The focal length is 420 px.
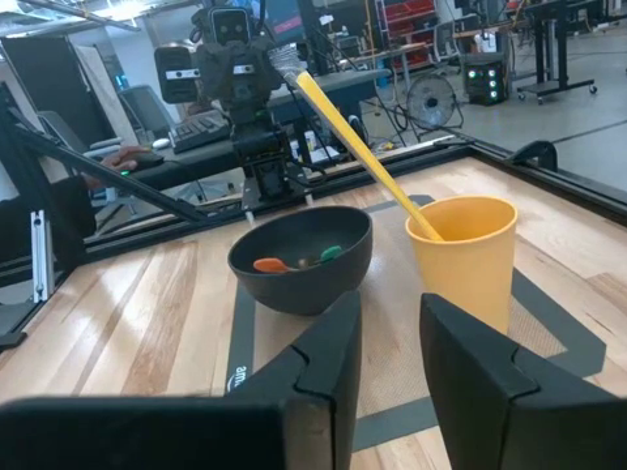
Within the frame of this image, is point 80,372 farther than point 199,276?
No

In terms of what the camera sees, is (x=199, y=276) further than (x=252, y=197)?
No

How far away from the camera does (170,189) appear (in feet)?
3.595

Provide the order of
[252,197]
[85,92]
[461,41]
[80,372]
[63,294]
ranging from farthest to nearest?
[461,41]
[85,92]
[252,197]
[63,294]
[80,372]

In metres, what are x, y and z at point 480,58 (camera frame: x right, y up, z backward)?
(1.829, 1.943, -4.508)

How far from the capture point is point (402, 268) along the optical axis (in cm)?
46.4

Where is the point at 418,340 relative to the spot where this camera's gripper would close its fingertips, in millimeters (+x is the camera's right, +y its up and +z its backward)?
(68, -70, -244)

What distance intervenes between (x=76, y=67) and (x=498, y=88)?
13.105 ft

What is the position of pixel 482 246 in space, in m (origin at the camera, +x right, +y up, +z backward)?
(0.111, -0.007, -0.269)

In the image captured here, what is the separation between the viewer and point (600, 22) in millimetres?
5279

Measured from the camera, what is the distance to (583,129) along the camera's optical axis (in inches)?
128.50

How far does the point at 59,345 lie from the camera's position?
1.681 feet

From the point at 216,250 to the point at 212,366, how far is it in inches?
11.06

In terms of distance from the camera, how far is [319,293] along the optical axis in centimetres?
37.8

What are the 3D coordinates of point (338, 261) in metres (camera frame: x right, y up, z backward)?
(0.023, -0.023, -0.367)

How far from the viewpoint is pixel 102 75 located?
11.051 ft

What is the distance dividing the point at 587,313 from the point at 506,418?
33.0 cm

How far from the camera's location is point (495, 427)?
0.199 feet

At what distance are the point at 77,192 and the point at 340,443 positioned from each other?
836 millimetres

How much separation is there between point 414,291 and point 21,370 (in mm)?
429

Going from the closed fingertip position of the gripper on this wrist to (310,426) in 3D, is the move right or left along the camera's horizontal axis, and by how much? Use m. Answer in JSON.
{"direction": "left", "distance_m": 0.021}

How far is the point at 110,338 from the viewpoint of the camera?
49.7 centimetres

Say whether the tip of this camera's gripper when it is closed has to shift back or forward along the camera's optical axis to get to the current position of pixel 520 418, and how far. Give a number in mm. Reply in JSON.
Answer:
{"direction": "back", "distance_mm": 54}

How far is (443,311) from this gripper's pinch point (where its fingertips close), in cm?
2.0

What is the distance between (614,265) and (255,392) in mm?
418

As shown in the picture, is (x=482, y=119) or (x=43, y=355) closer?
(x=43, y=355)

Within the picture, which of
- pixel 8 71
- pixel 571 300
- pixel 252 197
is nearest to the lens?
pixel 571 300
